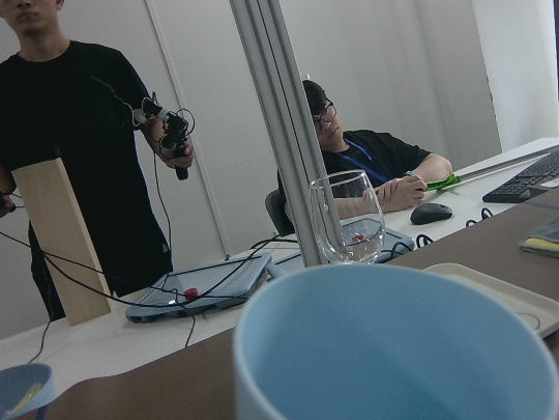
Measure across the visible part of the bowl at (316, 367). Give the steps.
Physical span ~ 8.6 cm
Edge pixels: (233, 342), (541, 342)
Span in the image = 541 - 233 = 308 px
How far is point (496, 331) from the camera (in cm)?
15.1
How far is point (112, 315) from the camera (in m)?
1.126
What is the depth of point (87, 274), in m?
1.131
